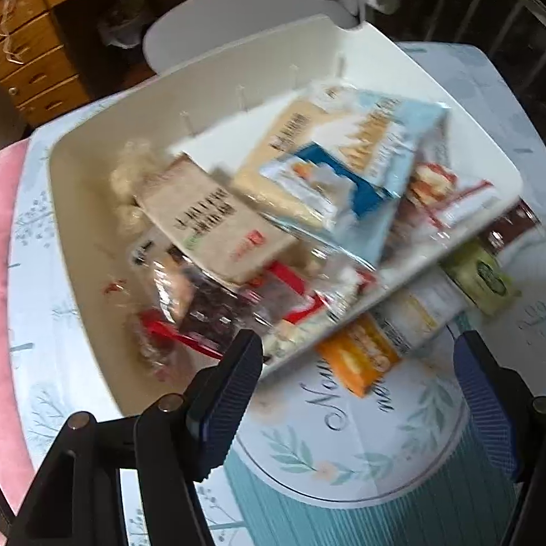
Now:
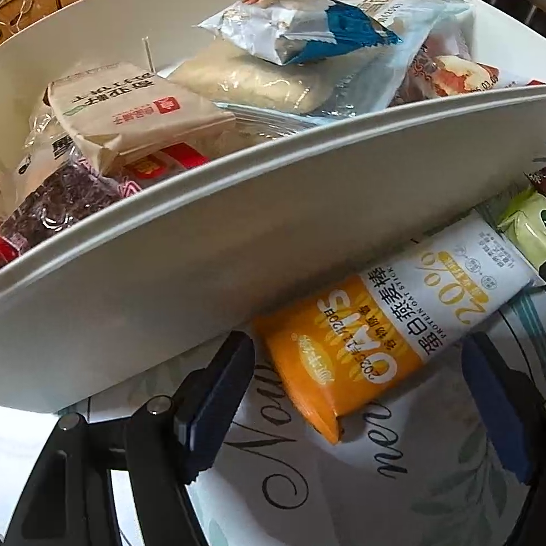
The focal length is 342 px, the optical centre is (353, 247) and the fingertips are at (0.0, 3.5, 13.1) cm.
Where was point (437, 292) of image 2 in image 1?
[409, 321]
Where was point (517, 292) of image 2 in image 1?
[455, 314]
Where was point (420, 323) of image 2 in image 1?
[399, 339]
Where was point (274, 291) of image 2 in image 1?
[329, 334]
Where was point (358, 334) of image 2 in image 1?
[370, 347]
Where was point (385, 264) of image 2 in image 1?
[382, 307]
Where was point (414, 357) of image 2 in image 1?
[396, 356]
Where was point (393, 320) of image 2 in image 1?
[386, 338]
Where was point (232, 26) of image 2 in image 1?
[286, 182]
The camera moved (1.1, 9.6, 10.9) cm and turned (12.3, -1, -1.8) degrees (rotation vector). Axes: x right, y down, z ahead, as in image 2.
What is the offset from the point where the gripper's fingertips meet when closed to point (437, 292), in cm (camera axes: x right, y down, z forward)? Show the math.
In image 1: (409, 321)
Lens distortion: small
Without the rotation = (409, 321) rotated by (-12.3, 1, 1.8) degrees = (416, 405)
Parallax in y = 405 - 292 = 113 px
Pixels from centre = 405 - 247 = 158 px
Depth = (focal length * move down - pixels from centre * move ahead) / parallax = (342 * 9.6 - 158 * 10.9) / 113 = (3283.2 - 1722.2) / 113 = 1561 / 113 = 13.8 cm
Right of the camera = (x - centre x) * depth / focal length = (437 - 353) * 13.8 / 342 = 3.4 cm
Down from the camera = (y - centre y) * depth / focal length = (292 - 247) * 13.8 / 342 = 1.8 cm
From the fingertips = (right, down, depth) - fingertips = (3.4, 1.8, 13.8) - (0.0, 3.5, 13.1) = (3.4, -1.7, 0.7) cm
Between the fingers? maybe
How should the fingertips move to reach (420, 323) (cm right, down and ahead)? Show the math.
In image 1: (399, 339)
Lens distortion: small
Without the rotation = (399, 339) rotated by (-12.3, 1, 1.8) degrees = (405, 426)
Parallax in y = 426 - 323 = 103 px
Pixels from centre = 426 - 247 = 179 px
Depth = (focal length * move down - pixels from centre * move ahead) / parallax = (342 * 9.6 - 179 * 10.9) / 103 = (3283.2 - 1951.1) / 103 = 1332.1 / 103 = 12.9 cm
Right of the camera = (x - centre x) * depth / focal length = (420 - 353) * 12.9 / 342 = 2.5 cm
Down from the camera = (y - centre y) * depth / focal length = (323 - 247) * 12.9 / 342 = 2.9 cm
From the fingertips = (right, down, depth) - fingertips = (2.5, 2.9, 12.9) - (0.0, 3.5, 13.1) = (2.5, -0.6, -0.2) cm
Between the fingers? maybe
